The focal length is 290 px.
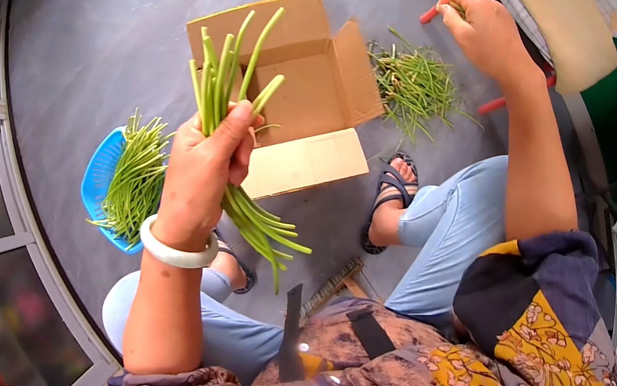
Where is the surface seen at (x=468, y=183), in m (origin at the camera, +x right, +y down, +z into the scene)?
(0.212, -0.010, 0.333)

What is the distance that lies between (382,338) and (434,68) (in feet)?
2.27

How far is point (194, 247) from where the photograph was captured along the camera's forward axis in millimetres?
239

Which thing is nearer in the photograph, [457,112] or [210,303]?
[210,303]

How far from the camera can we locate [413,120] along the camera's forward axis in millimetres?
696

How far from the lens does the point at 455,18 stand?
225 mm

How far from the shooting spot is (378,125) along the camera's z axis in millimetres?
707

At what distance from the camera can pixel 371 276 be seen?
2.463 feet

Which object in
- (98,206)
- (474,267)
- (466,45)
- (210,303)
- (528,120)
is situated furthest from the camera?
(98,206)

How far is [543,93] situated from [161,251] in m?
0.38

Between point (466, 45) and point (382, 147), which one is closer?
point (466, 45)

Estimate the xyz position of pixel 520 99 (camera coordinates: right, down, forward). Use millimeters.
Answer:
(199, -84, 200)

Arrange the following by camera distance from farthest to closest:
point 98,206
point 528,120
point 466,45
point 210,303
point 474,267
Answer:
point 98,206, point 210,303, point 474,267, point 466,45, point 528,120

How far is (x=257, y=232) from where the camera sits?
0.30 metres

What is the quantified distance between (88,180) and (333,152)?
0.68 m

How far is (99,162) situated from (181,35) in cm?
43.7

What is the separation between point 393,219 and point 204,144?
48.1 centimetres

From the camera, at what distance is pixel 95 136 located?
27.27 inches

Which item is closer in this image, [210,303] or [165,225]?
[165,225]

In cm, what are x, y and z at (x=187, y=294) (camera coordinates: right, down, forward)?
(-11.3, 9.6, 23.6)

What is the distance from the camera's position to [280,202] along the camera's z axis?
73.8 centimetres

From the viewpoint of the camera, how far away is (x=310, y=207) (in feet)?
2.42

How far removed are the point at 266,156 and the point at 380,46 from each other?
433mm
